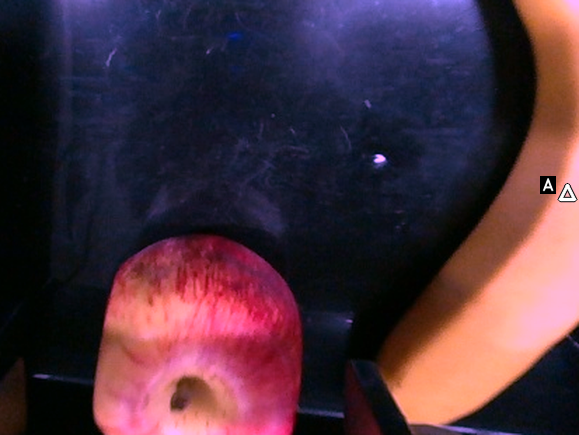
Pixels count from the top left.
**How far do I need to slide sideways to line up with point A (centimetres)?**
Roughly 11.3 cm to the right.

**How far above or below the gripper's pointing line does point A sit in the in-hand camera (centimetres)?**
It's 6.0 cm up.

